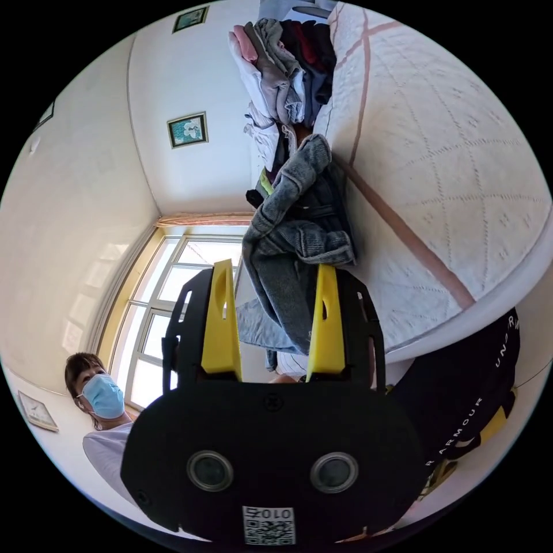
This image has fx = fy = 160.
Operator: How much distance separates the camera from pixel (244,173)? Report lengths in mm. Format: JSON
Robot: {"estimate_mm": 1858}
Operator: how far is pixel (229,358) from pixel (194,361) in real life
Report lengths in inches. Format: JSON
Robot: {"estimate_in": 0.6}
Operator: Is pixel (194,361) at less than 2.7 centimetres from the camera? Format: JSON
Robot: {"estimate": false}
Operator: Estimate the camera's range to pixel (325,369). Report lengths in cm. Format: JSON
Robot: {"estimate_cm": 6.0}
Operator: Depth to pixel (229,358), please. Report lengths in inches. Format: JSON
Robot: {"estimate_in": 2.5}
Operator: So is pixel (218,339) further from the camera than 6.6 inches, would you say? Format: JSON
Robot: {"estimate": false}
